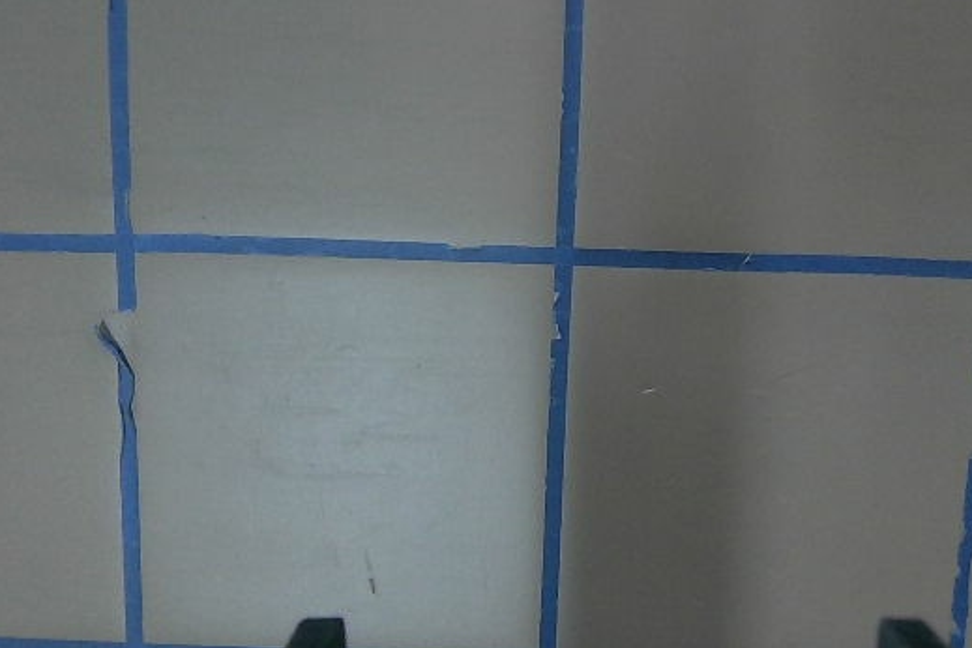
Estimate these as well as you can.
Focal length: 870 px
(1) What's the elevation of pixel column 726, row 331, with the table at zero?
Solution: It's 0.0cm up.
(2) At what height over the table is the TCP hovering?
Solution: The tips are 33.0cm up.
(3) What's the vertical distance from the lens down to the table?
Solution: The camera is at 48.0cm.
